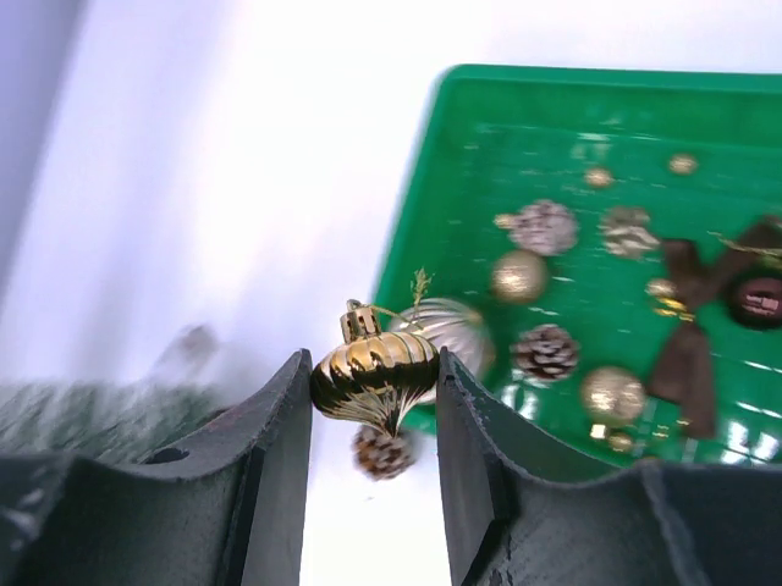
For the pinecone located at column 546, row 350, the width is 3.7 centimeters.
Out of the gold ribbed bauble located at column 379, row 375 and the pinecone located at column 546, row 350, closest to the camera is the gold ribbed bauble.
